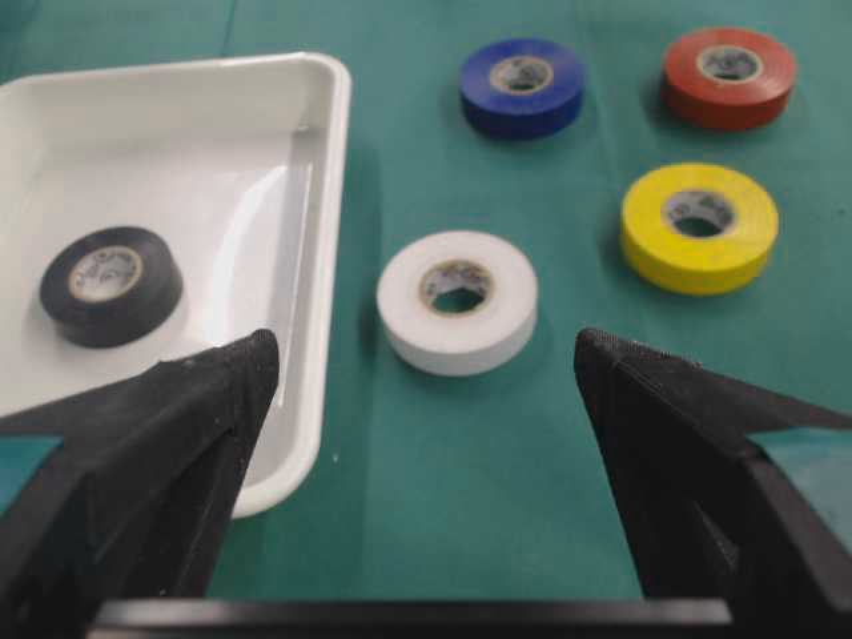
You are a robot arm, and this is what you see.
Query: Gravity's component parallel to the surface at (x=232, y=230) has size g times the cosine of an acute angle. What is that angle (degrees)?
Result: 90
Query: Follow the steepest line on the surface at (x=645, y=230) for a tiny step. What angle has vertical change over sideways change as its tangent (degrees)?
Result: 1
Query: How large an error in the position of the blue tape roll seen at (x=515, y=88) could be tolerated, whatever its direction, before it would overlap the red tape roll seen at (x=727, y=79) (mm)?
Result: 46
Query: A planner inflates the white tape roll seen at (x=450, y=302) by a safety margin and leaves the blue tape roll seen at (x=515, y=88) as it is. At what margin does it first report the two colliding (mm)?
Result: 93
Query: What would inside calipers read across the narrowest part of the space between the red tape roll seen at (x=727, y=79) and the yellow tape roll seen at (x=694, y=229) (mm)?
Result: 53
